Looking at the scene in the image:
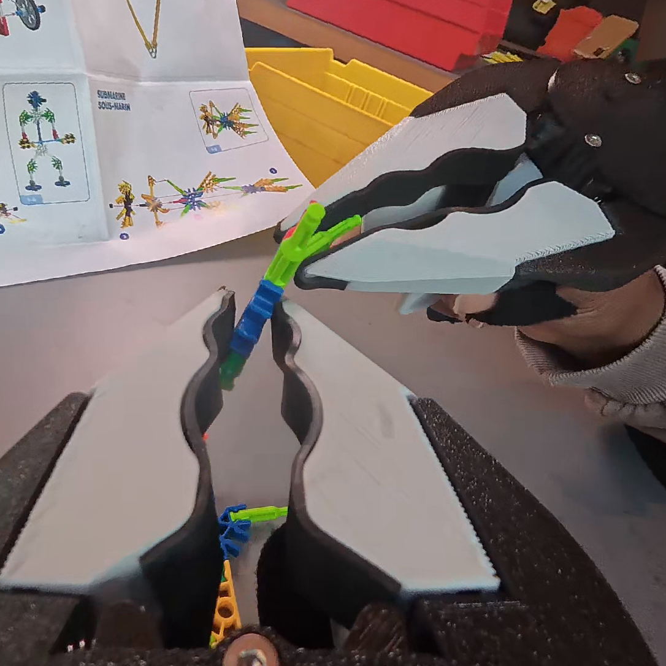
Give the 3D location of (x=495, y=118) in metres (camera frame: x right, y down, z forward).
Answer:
(0.053, -0.074, 0.186)

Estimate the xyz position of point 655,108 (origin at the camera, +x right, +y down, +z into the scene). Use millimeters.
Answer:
(112, -80, 202)

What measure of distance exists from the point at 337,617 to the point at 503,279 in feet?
0.391

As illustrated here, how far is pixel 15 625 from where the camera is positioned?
52 millimetres

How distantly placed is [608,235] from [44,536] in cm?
17.9

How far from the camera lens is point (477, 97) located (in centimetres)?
18.9

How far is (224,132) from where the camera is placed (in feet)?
1.405

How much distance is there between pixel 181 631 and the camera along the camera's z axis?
0.563ft

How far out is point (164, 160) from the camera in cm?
38.5

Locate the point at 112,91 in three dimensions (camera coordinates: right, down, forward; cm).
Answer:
(-16.0, -17.0, 33.7)

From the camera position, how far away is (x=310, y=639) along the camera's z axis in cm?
19.0

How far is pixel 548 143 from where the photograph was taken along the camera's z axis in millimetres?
196

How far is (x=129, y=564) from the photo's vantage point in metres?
0.061

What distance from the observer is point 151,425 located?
8.4 cm
